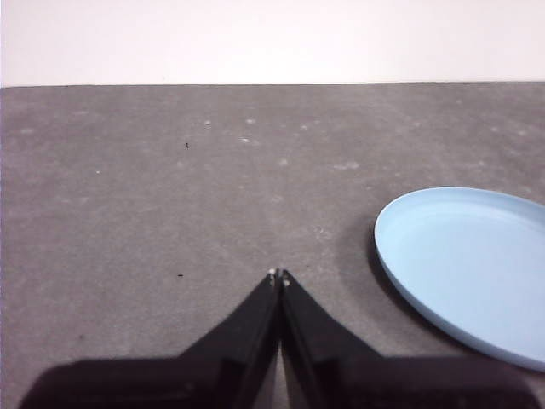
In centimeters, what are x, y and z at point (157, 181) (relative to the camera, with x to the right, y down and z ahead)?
(-13.3, -2.7, 42.3)

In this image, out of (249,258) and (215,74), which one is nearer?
(249,258)

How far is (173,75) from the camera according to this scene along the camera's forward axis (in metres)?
0.72

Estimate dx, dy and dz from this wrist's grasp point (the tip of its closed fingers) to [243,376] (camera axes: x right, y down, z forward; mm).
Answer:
(-6, 4, -62)

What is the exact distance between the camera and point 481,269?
319mm

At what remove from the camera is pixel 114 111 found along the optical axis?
596 millimetres

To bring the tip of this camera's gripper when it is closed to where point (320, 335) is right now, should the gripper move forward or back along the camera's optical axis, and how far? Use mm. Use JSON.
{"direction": "back", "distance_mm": 46}

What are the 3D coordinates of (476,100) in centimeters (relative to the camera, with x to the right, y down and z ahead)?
(37.1, -19.8, 73.1)

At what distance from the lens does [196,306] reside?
0.910 feet

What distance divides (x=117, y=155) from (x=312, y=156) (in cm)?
24.1

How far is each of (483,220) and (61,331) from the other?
36.5cm

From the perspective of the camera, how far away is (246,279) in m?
0.30

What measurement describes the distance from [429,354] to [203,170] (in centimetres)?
30.3

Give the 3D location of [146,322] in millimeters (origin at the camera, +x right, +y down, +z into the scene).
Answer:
(-90, 80, 263)

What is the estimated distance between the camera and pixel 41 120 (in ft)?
1.81

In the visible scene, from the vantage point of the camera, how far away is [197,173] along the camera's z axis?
444 millimetres

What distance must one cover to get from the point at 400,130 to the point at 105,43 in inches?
20.39

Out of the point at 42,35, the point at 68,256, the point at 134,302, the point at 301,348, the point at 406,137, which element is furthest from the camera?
the point at 42,35

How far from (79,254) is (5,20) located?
0.54 m

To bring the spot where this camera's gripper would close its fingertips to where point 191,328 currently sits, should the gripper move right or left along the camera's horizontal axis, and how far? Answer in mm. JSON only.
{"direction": "left", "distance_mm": 59}

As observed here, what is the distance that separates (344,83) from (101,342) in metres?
0.68

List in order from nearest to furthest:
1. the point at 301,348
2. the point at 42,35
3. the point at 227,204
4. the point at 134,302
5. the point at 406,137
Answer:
the point at 301,348
the point at 134,302
the point at 227,204
the point at 406,137
the point at 42,35

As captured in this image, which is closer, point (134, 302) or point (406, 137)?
point (134, 302)

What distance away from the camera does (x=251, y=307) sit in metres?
0.10

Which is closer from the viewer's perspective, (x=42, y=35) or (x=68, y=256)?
(x=68, y=256)

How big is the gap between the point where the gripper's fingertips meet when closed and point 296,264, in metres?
0.19

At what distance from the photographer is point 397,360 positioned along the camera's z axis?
5.7 cm
